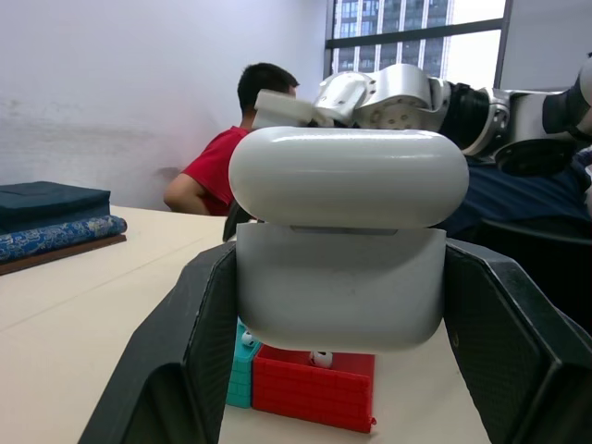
How far does the camera sit from the spot at column 305, row 274 in inches? Roughly is fine.
Answer: 3
Check if the spot at column 38, row 236 is closer to camera than the case at pixel column 349, row 236. (Y/N)
Write "absent" for anything that's not in the picture.
Answer: N
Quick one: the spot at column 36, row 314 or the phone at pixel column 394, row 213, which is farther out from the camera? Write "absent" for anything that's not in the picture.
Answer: absent
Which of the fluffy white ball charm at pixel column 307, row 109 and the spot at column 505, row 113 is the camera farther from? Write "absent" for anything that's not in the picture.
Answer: absent
